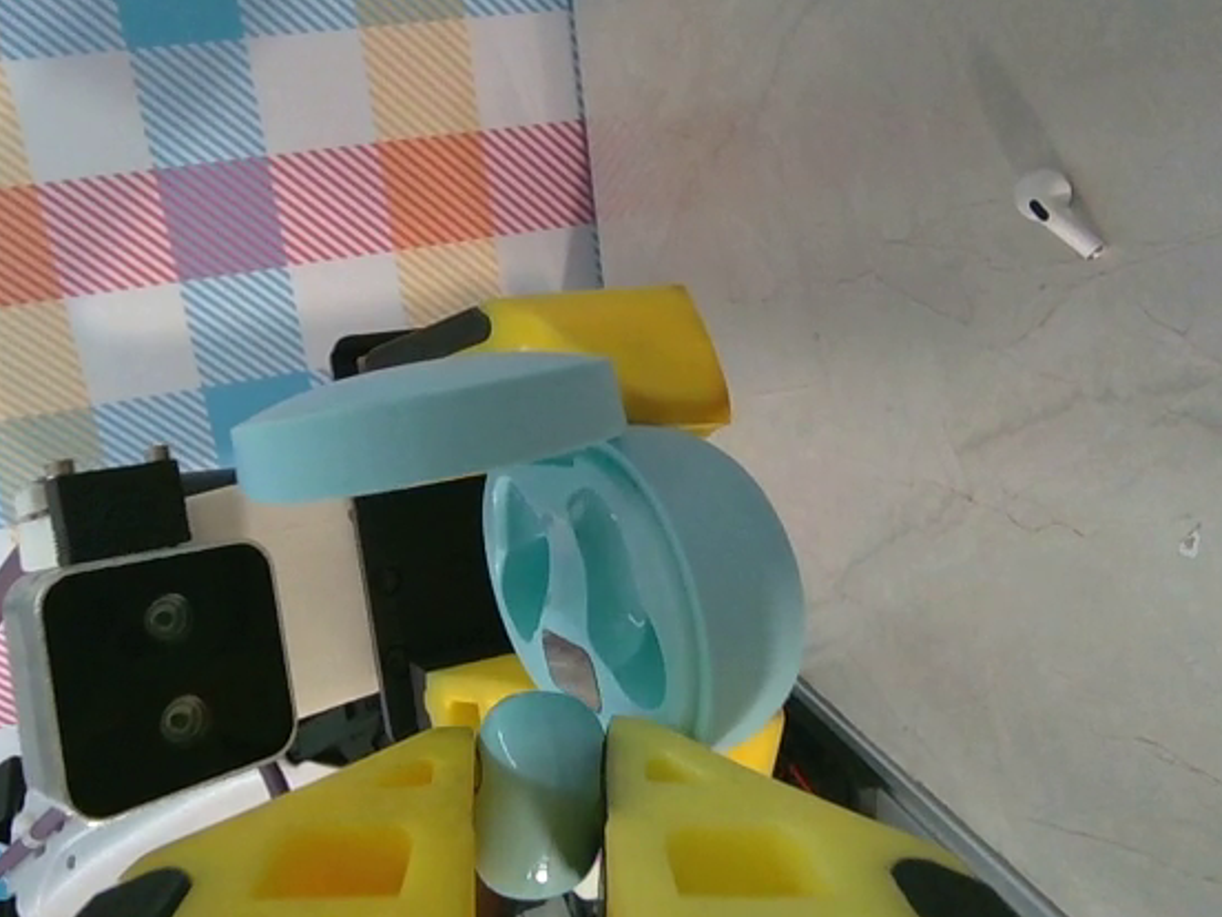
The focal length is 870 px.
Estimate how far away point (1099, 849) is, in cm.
30.0
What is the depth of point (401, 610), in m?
0.17
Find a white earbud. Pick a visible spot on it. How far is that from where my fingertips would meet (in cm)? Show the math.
Where the fingertips would meet: pixel (537, 772), depth: about 9.3 cm
White earbud: pixel (1043, 196), depth: about 26.2 cm
Forward = object depth - fingertip depth = 26.2 - 9.3 = 16.9 cm
Right of the fingertips: about 15.7 cm
Down from the fingertips: about -11.0 cm
Straight-line distance = sqrt(forward^2 + right^2 + down^2) = sqrt(16.9^2 + 15.7^2 + (-11.0)^2) = 25.6 cm
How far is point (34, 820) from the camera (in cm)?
38.2
